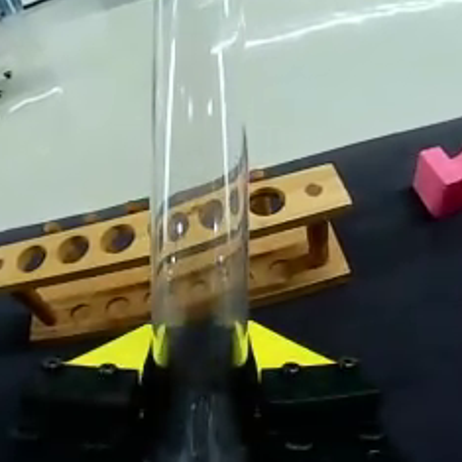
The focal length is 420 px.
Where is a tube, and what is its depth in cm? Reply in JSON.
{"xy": [195, 280], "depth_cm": 10.3}
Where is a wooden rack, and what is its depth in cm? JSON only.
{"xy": [48, 274], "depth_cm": 22.8}
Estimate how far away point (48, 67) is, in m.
2.81
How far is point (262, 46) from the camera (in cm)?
233.3
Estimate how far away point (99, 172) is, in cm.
176.9
